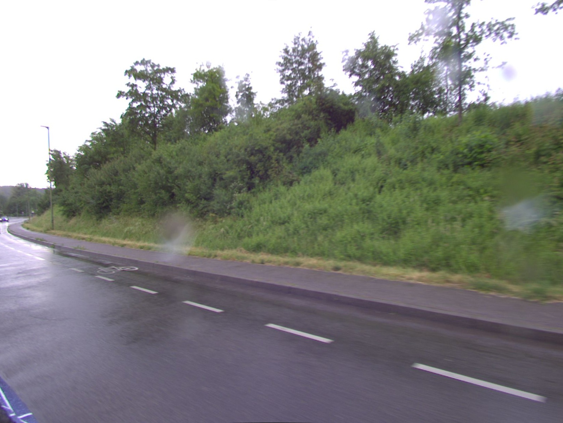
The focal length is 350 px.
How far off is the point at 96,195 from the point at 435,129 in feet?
67.1

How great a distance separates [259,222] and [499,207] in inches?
284

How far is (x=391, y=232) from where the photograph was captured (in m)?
9.33

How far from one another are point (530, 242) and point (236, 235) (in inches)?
334

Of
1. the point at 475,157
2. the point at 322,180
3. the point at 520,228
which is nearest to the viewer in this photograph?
the point at 520,228

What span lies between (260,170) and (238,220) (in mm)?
2741

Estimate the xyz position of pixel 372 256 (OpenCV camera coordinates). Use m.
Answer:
(2.19, 1.06, 8.55)

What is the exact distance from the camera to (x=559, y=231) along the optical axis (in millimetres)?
7082

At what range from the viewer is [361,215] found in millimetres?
10203

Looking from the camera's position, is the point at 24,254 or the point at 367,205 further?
the point at 24,254

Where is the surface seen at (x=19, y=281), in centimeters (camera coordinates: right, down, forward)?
(-606, 157, 800)

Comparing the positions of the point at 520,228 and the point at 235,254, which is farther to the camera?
the point at 235,254

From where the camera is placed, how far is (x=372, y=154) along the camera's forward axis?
13973 mm

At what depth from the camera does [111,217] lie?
22521 millimetres

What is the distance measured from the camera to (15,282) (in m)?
7.89

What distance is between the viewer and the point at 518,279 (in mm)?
6509

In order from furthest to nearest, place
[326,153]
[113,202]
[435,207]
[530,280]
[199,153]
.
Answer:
[113,202] → [199,153] → [326,153] → [435,207] → [530,280]

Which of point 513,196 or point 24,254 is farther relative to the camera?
point 24,254

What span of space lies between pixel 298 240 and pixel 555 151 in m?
7.15

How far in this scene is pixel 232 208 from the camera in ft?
47.2

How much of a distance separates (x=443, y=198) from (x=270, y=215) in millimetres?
5466

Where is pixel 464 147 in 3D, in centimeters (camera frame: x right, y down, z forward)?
(563, -191, 1094)

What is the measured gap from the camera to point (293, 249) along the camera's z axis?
33.2 feet
